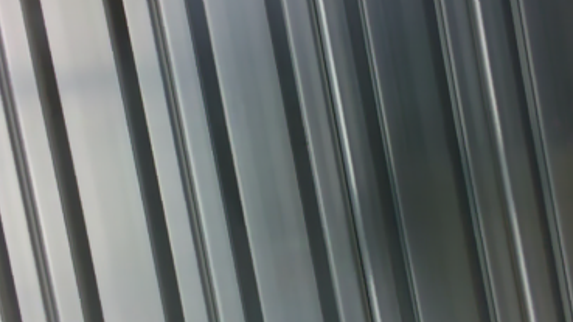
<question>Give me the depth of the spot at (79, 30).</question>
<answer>approximately 352 mm</answer>
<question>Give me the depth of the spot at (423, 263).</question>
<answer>approximately 364 mm</answer>
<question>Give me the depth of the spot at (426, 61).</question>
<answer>approximately 360 mm</answer>
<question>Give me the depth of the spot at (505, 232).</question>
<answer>approximately 366 mm</answer>
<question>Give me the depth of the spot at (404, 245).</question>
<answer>approximately 364 mm</answer>
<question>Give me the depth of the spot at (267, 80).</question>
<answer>approximately 357 mm</answer>
